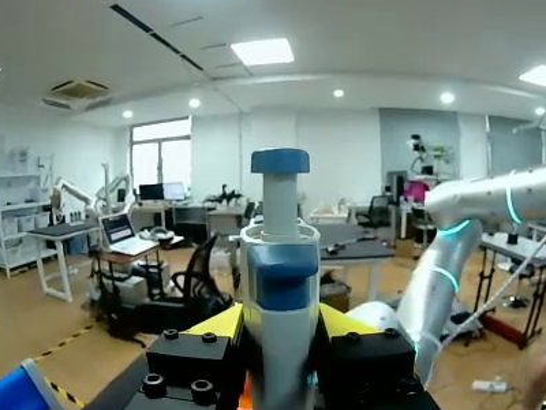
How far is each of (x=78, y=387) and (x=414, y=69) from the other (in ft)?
15.265

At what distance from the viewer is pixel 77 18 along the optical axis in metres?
1.602

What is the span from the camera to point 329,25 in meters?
2.266

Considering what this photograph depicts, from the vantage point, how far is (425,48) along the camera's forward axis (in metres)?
2.487

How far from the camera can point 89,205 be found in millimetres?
2387

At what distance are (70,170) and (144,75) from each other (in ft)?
8.409

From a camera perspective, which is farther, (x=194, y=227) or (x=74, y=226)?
(x=194, y=227)

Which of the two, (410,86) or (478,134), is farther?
(478,134)

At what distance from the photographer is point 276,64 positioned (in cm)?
330.6

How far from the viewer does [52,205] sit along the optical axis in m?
2.304

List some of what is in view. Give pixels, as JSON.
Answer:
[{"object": "blue-and-white pipette", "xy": [281, 268]}]

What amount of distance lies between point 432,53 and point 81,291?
4.881 meters

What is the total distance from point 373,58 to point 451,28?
44.82 inches

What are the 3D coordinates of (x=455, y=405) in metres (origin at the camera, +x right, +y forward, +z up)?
(1.028, 1.113, -1.155)

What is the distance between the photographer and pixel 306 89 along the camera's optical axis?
13.228 feet

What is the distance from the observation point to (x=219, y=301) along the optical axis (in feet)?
5.583

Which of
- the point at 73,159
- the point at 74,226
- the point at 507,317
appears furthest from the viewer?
the point at 73,159

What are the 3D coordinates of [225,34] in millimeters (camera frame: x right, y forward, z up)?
(-464, 2431, 1636)
